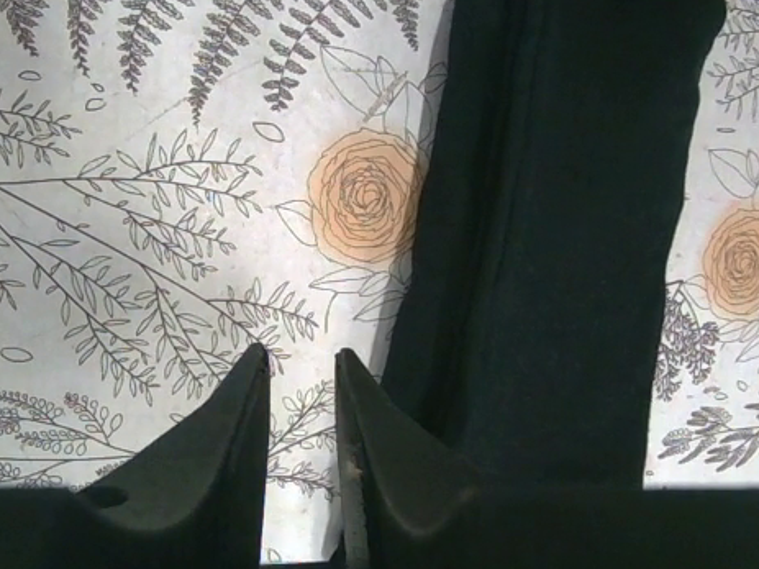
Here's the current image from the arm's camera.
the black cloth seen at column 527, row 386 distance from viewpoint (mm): 207
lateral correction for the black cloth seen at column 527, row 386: right
